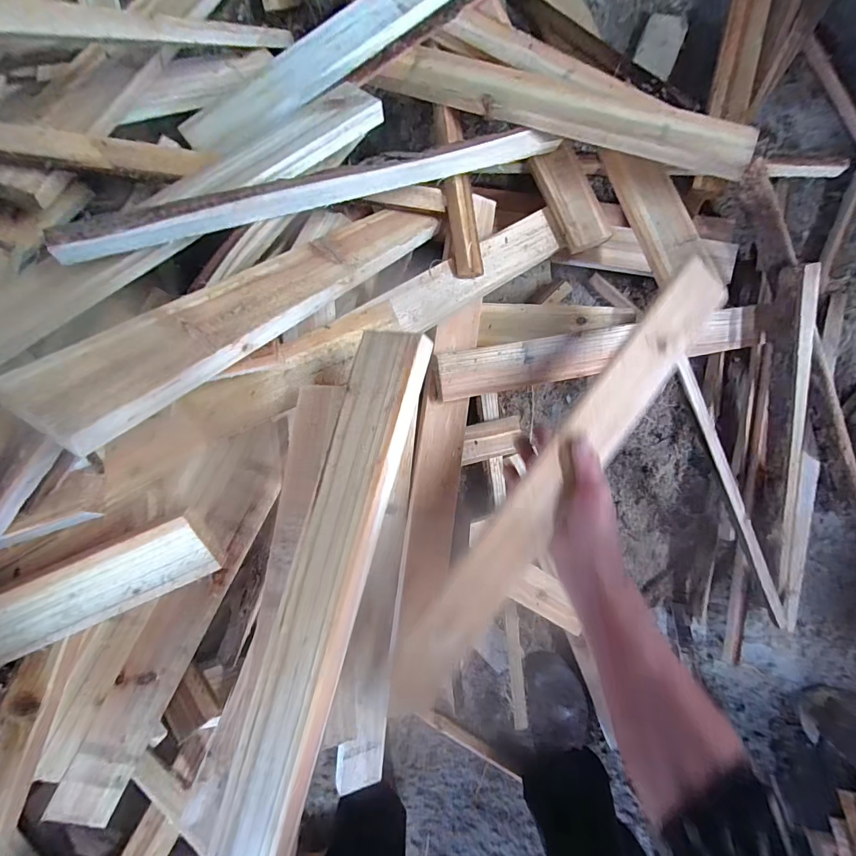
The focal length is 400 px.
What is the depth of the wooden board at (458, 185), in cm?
44.1
